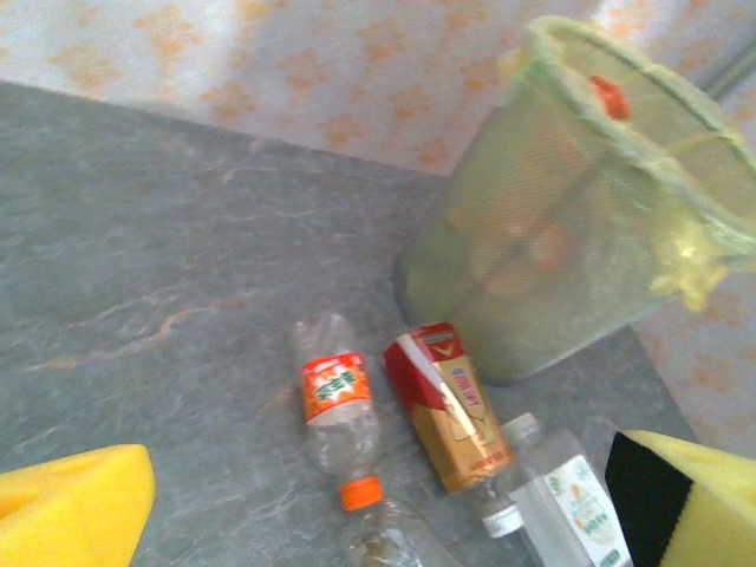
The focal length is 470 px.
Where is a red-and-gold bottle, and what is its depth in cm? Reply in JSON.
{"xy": [449, 408], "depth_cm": 39.0}
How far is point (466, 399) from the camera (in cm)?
39.5
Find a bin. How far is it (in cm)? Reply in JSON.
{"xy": [567, 212], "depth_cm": 33.5}
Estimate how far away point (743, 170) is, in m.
0.42
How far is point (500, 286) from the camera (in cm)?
40.3
